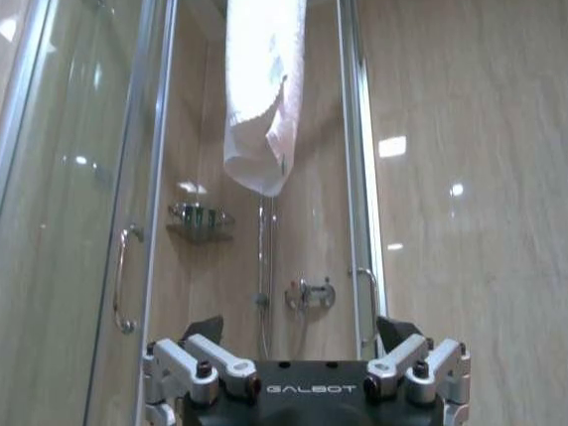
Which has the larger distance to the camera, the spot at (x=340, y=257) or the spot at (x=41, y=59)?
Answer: the spot at (x=340, y=257)
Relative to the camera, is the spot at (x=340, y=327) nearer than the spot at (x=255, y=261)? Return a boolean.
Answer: true
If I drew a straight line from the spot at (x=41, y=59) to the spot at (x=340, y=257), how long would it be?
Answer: Roughly 1.07 metres.
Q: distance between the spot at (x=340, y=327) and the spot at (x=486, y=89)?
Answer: Best guess: 0.92 metres.
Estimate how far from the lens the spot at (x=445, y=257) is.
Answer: I'd estimate 1.16 metres.
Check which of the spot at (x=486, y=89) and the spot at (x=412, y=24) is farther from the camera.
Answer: It would be the spot at (x=412, y=24).
